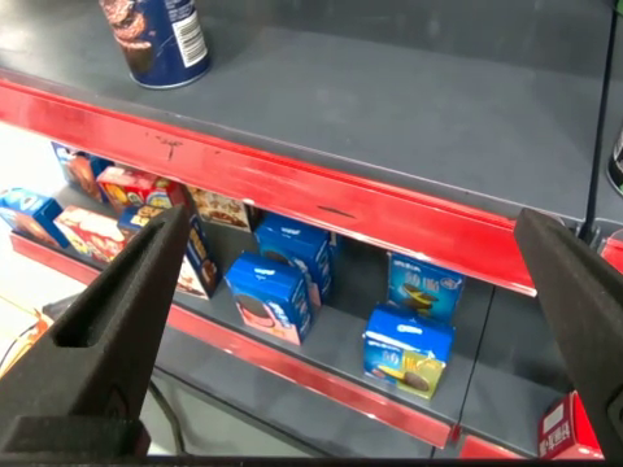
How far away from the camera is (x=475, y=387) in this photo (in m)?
0.552

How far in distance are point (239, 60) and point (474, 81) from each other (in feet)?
0.605

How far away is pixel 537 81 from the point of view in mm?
296

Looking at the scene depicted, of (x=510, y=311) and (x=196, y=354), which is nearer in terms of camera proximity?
(x=510, y=311)

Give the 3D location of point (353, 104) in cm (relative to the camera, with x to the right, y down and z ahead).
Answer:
(3.0, -9.1, 29.9)

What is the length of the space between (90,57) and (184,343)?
0.730 metres

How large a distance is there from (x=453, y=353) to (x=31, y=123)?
55.1 cm

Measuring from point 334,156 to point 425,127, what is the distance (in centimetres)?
6.4

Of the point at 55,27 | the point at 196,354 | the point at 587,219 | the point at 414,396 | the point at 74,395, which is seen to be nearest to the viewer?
the point at 74,395

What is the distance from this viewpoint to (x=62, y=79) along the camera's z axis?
0.354 meters

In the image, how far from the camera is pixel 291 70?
13.09 inches

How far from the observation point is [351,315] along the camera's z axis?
2.035 ft

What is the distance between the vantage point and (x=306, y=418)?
0.841 m

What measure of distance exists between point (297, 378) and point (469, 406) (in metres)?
0.235

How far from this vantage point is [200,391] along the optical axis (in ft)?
3.010

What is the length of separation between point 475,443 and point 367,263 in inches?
11.16

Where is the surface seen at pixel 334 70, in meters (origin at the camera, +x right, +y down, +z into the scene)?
(0.018, -0.125, 0.327)

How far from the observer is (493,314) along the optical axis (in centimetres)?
60.9

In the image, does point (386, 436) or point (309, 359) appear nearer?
point (309, 359)

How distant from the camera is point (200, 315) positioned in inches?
25.72

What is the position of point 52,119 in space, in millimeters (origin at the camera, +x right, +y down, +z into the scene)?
(-214, -94, 358)

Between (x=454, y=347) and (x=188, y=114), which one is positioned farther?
(x=454, y=347)

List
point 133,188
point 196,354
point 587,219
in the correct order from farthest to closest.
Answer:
point 196,354 → point 133,188 → point 587,219
